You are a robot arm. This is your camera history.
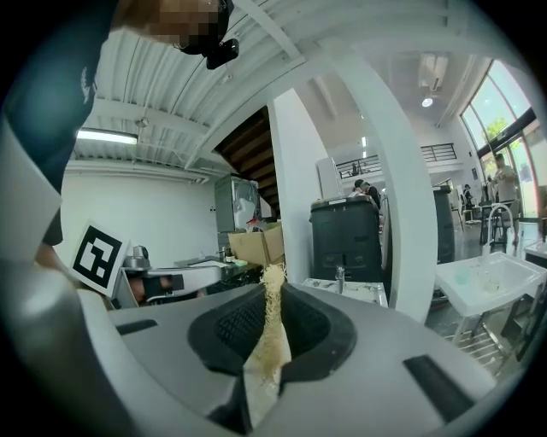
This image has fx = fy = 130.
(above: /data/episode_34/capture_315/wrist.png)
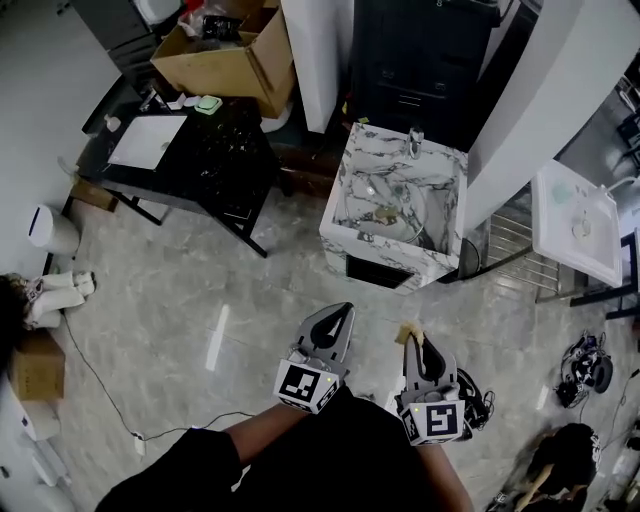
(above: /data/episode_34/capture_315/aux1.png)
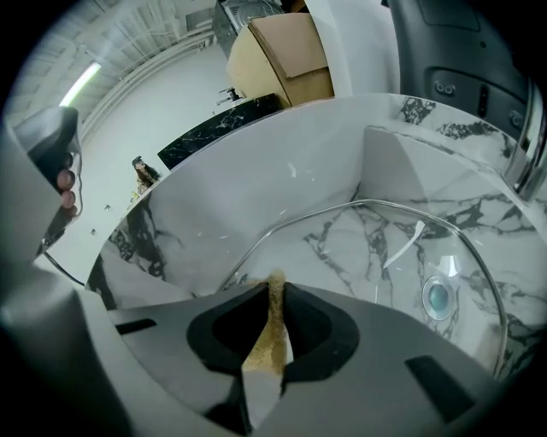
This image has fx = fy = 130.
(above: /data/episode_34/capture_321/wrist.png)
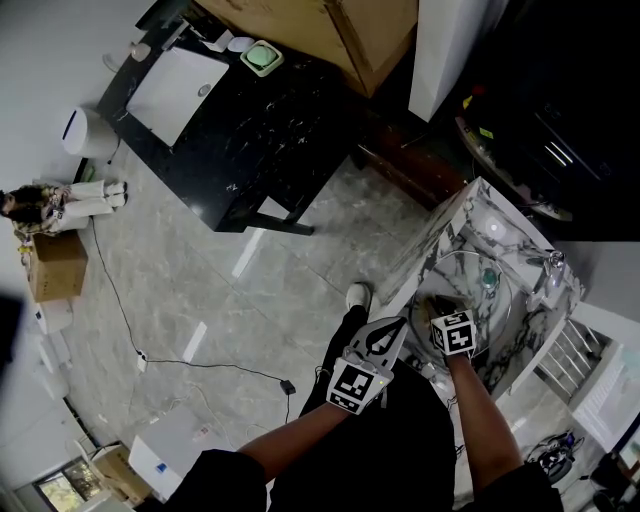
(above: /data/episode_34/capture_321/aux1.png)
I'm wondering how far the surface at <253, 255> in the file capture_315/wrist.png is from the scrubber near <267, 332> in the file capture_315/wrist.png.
That's roughly 42.0 in.

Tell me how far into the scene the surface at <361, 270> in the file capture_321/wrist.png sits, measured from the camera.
Its depth is about 5.5 in.

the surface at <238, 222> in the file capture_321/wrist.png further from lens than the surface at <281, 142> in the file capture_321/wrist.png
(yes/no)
Yes

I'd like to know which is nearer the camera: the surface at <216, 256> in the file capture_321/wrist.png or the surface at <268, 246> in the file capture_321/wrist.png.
It looks like the surface at <216, 256> in the file capture_321/wrist.png is nearer.

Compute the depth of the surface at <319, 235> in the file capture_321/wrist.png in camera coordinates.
The surface at <319, 235> in the file capture_321/wrist.png sits about 7.6 in away.

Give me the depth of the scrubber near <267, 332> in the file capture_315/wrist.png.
The depth is 3.8 in.

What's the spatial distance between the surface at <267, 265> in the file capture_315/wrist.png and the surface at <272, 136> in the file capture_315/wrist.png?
Straight line: 50.9 in.

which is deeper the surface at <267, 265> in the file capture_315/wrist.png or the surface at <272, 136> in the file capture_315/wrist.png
The surface at <272, 136> in the file capture_315/wrist.png is further.

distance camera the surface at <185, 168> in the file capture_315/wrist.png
93.6 in.

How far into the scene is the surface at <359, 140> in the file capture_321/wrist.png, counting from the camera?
The camera is 5.2 in from the surface at <359, 140> in the file capture_321/wrist.png.

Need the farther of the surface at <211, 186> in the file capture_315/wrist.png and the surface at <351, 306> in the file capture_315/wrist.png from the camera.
Farther: the surface at <211, 186> in the file capture_315/wrist.png

